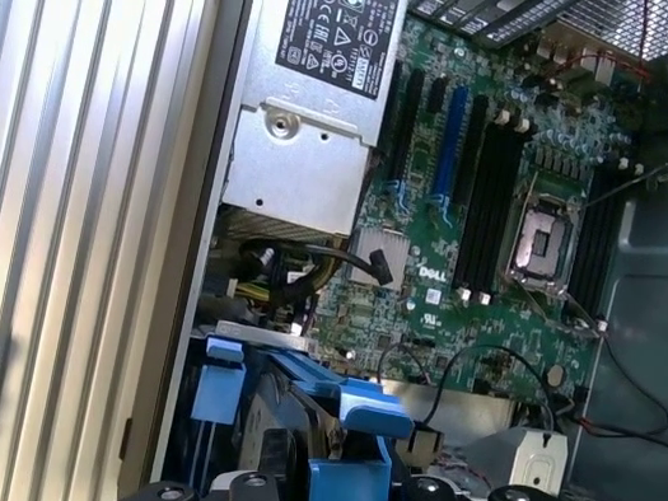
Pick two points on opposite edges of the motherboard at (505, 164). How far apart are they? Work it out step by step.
Physical size ≈ 27.7 cm
Opposite edges: (446, 365), (537, 57)
Apparent size = sqrt((537 - 446)^2 + (365 - 57)^2) = 321 px
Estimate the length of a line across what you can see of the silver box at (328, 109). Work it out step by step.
Physical size ≈ 6.5 cm
Opposite edges: (245, 91), (380, 120)
Apparent size = sqrt((380 - 245)^2 + (120 - 91)^2) = 138 px
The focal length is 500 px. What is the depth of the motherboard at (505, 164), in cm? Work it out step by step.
Depth = focal length * physical size / apparent size = 500 * 27.7 / 321 = 43.1 cm
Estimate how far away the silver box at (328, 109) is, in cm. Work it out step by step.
Depth = focal length * physical size / apparent size = 500 * 6.5 / 138 = 23.6 cm
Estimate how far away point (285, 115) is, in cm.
22.3
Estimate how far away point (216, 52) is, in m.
0.280
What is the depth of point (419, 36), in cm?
39.8
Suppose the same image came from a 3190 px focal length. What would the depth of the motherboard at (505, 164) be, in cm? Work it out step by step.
Depth = focal length * physical size / apparent size = 3190 * 27.7 / 321 = 275.3 cm
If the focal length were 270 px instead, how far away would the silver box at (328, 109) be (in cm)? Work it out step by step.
Depth = focal length * physical size / apparent size = 270 * 6.5 / 138 = 12.7 cm
